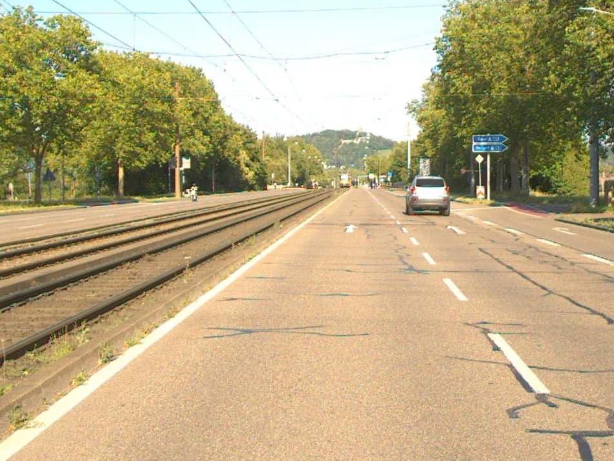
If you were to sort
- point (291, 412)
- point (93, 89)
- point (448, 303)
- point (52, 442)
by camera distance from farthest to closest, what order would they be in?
point (93, 89) → point (448, 303) → point (291, 412) → point (52, 442)

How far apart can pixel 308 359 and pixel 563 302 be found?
17.3 feet

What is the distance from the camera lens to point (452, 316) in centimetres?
1181

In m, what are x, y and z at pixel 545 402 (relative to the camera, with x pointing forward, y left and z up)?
(7.23, -1.66, -1.14)

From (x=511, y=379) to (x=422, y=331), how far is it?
2.53 metres

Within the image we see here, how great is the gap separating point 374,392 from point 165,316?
4434mm

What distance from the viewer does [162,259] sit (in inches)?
907

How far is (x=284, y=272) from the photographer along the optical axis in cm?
1739

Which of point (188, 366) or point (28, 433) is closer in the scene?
point (28, 433)

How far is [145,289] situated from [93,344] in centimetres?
508

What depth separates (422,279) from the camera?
53.4 feet

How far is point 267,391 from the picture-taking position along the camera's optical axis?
7746 mm

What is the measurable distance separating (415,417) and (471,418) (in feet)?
1.24

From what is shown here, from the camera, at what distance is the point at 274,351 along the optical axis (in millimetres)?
9503

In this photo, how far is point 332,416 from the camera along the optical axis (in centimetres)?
695

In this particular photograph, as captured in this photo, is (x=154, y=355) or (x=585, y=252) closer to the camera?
(x=154, y=355)

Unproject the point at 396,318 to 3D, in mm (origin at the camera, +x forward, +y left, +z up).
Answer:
(11664, -998, -934)

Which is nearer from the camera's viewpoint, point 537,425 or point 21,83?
point 537,425

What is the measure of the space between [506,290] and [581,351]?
5.25 metres

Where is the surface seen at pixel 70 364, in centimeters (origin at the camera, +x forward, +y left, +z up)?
(809, 177, -96)

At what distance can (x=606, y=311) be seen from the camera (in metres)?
12.2

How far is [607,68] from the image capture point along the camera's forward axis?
49.3 metres

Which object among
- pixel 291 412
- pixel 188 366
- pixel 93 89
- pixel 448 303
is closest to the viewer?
pixel 291 412
